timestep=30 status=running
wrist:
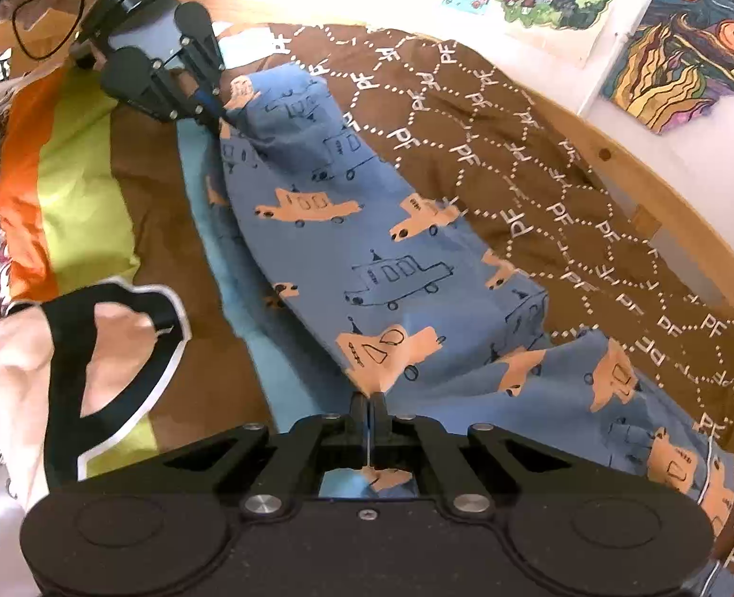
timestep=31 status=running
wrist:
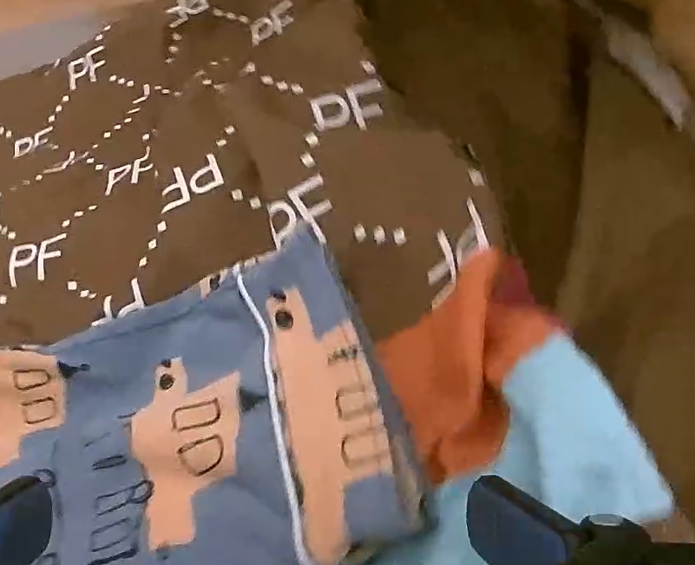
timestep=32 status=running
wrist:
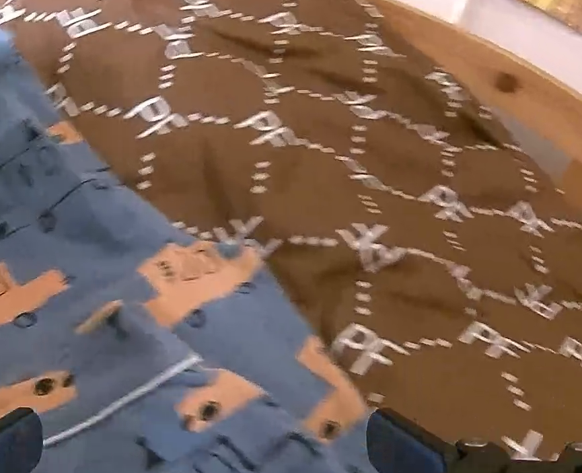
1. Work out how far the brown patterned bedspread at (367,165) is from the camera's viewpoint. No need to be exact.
approx. 0.36 metres
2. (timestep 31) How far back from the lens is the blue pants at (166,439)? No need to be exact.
approx. 0.22 metres
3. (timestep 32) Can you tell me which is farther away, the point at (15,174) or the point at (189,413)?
the point at (15,174)
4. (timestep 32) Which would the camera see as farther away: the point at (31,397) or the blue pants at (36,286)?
the blue pants at (36,286)
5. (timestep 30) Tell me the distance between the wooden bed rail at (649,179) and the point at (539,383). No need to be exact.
approx. 0.41 metres
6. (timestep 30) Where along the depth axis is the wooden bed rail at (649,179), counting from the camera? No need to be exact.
approx. 0.37 metres
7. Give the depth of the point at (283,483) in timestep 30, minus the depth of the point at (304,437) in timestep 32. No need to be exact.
-0.12 metres
